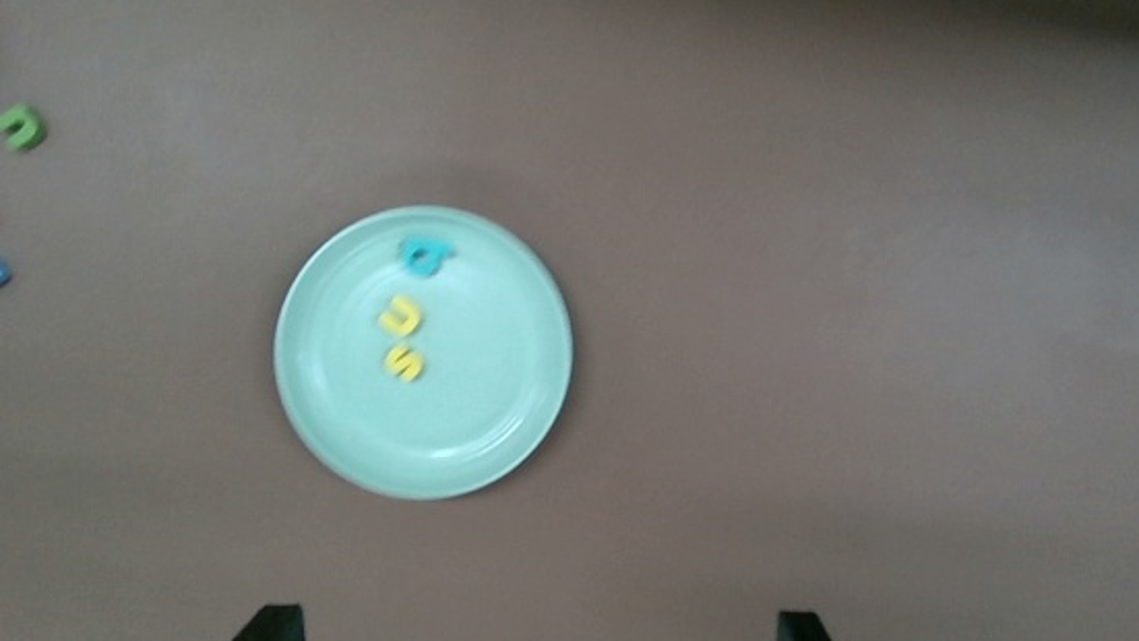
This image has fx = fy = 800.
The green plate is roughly 0.20 meters across.
